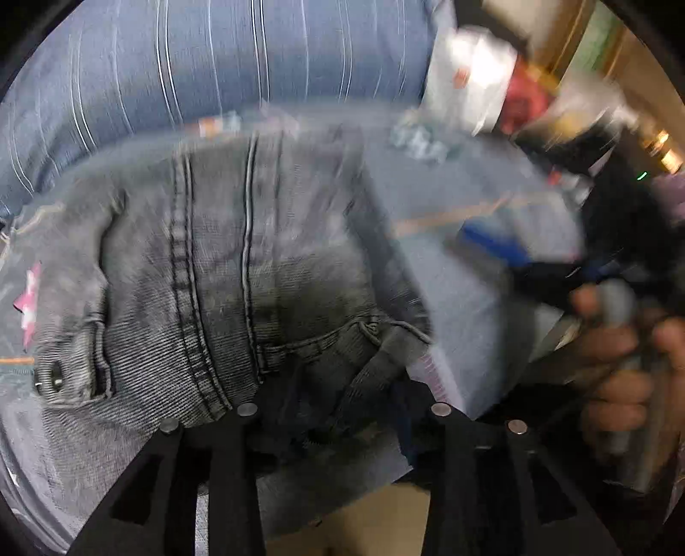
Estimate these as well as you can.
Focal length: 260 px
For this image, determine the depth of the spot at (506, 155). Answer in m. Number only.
0.400

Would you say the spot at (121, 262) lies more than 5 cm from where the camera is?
yes

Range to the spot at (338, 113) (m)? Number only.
0.331

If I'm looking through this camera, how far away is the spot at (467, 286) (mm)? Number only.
198

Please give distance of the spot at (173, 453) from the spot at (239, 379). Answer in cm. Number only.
6.2

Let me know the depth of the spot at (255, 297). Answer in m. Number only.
0.130

